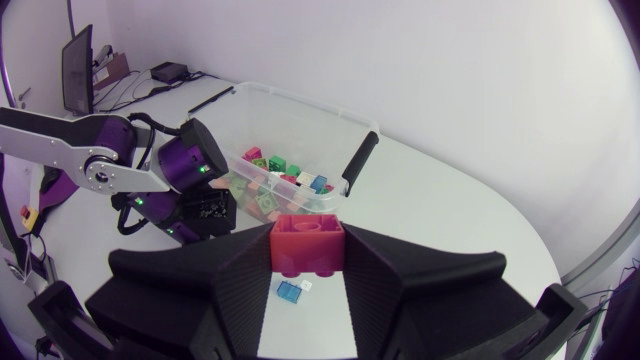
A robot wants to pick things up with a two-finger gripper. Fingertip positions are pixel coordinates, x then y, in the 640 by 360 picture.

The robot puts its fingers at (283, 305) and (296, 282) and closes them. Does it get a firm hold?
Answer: Yes

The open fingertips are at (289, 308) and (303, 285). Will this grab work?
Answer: Yes

